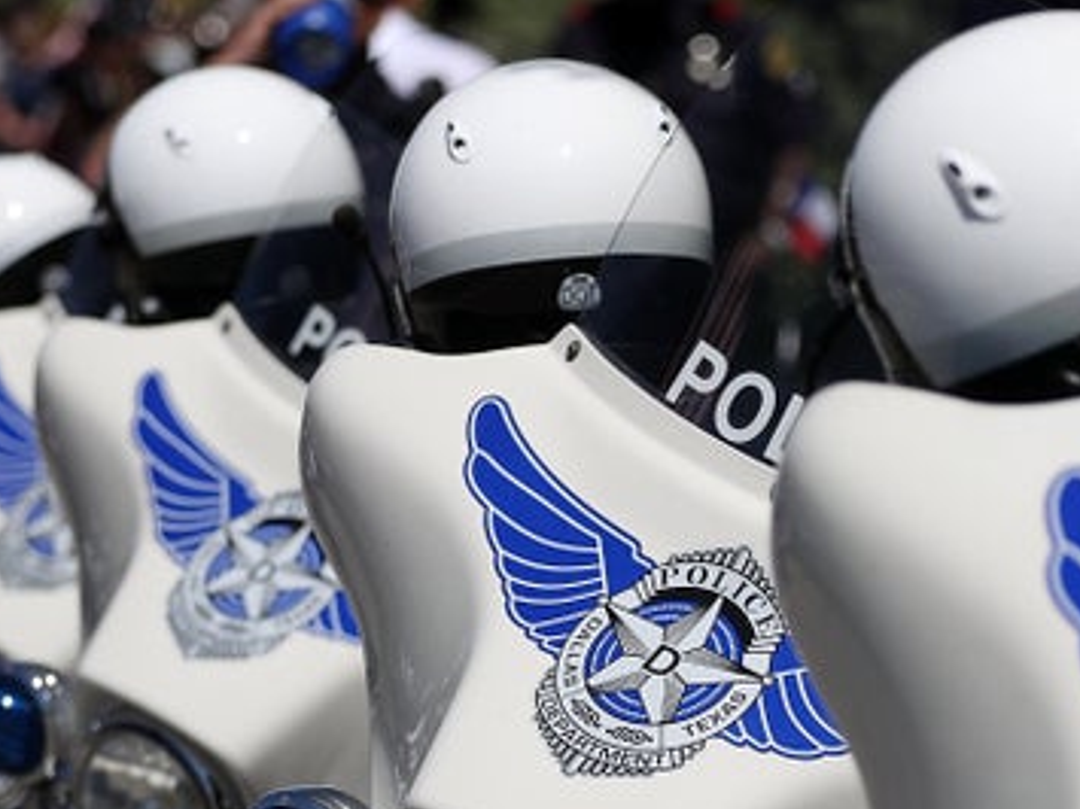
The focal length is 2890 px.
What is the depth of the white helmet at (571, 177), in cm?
309.4
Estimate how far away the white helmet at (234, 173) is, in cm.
394.7
